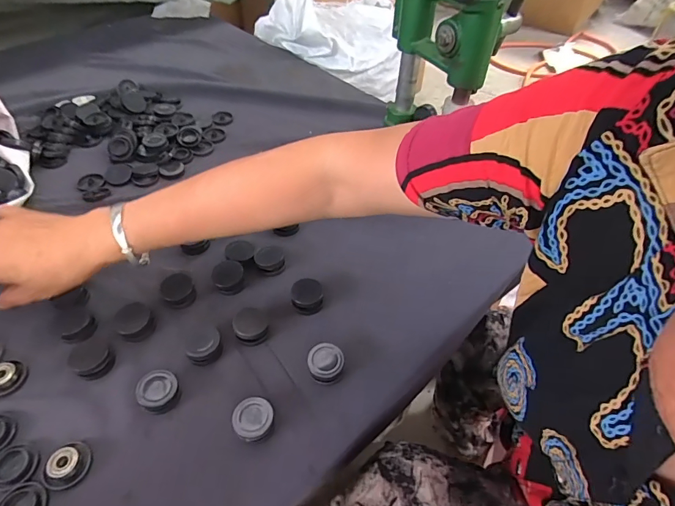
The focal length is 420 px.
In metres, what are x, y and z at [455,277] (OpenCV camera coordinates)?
(0.132, 0.028, 0.466)

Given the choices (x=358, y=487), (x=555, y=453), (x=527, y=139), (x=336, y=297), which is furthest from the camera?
(x=336, y=297)

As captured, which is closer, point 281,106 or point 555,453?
point 555,453

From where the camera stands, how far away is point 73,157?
0.595 metres

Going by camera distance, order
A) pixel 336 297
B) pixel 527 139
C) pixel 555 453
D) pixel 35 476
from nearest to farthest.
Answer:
pixel 527 139 → pixel 555 453 → pixel 35 476 → pixel 336 297

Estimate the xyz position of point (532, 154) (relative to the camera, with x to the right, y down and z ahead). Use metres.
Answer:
(0.111, -0.056, 0.238)

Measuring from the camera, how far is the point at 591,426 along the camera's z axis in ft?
0.801

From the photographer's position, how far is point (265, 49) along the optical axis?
86.7 centimetres

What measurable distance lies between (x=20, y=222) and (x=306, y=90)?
0.486m

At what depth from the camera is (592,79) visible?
0.708ft

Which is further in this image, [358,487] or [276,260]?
[276,260]

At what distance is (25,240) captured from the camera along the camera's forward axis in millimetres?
344

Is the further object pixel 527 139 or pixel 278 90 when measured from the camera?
pixel 278 90

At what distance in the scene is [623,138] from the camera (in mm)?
200

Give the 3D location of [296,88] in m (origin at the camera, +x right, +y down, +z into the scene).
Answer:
(-0.070, -0.282, 0.714)

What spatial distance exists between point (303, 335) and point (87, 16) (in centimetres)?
90.6

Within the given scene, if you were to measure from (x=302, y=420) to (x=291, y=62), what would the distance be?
700mm

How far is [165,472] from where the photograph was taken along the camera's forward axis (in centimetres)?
32.2

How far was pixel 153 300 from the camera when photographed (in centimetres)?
42.9

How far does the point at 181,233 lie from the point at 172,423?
0.523 feet

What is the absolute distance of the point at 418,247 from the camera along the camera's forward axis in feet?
1.536

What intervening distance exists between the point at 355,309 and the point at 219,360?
0.144 m

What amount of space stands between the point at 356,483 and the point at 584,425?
0.221 metres
